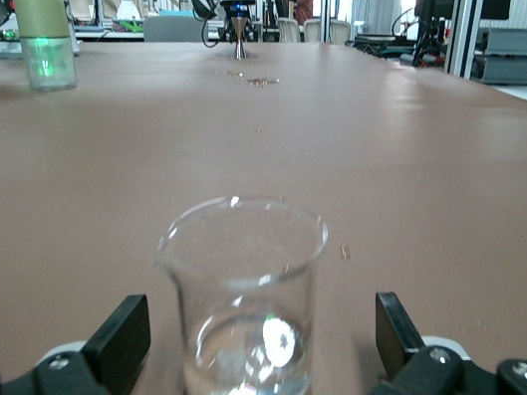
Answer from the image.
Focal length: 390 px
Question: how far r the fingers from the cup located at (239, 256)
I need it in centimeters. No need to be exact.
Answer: 5 cm

